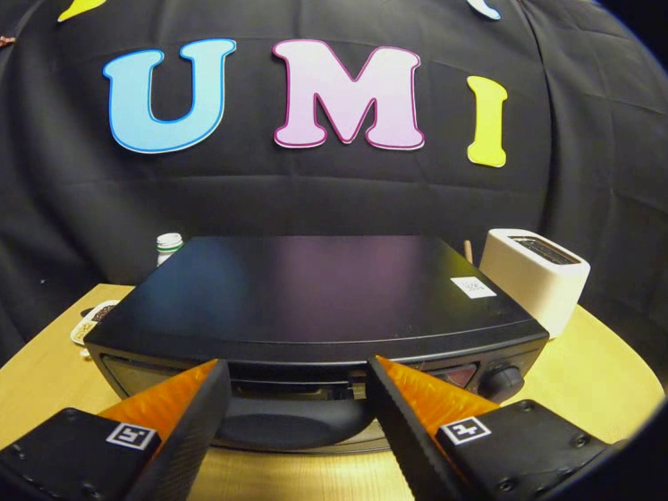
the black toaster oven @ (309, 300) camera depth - 0.22 metres
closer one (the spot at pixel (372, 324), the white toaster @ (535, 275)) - the spot at pixel (372, 324)
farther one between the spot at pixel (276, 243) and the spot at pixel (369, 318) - the spot at pixel (276, 243)
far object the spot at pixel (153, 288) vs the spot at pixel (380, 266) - the spot at pixel (380, 266)
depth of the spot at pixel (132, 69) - 0.45 metres
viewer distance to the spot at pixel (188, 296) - 0.21 metres
